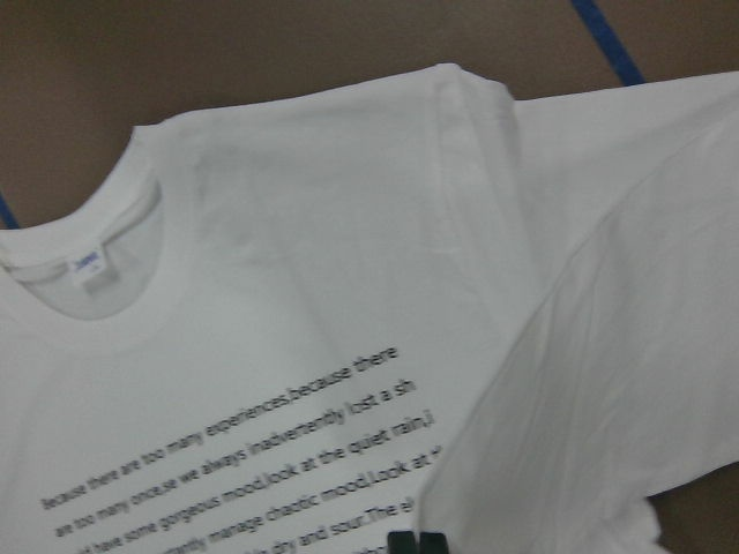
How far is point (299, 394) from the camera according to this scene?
1.137 ft

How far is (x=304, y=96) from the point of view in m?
0.329

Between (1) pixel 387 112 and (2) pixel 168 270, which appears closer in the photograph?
(1) pixel 387 112

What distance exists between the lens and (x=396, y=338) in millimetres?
325

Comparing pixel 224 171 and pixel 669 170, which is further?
pixel 224 171

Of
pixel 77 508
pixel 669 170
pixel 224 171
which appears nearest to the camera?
pixel 669 170

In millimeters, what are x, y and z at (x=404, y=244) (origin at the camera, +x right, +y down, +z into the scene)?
(20, -19, 319)

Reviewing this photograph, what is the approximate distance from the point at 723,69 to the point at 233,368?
33.2cm

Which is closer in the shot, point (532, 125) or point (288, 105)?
point (532, 125)

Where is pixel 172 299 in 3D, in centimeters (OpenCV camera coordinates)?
(-13.6, 1.7, 36.5)

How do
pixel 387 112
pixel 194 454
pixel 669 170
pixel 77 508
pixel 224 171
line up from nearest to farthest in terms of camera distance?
1. pixel 669 170
2. pixel 387 112
3. pixel 224 171
4. pixel 194 454
5. pixel 77 508

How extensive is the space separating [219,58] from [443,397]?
0.839ft

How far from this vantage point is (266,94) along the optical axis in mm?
336

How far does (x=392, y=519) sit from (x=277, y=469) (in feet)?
0.268

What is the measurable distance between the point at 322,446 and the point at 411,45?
253 mm

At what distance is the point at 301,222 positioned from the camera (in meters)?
0.336

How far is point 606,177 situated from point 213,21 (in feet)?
0.849

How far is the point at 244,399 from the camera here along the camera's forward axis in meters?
0.358

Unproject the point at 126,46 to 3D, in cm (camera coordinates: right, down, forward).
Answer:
(-16.4, -15.4, 35.8)

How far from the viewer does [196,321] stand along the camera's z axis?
1.187 feet

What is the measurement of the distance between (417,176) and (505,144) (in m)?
0.052

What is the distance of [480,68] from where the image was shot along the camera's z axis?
30.3cm

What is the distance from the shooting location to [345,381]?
33.7 cm
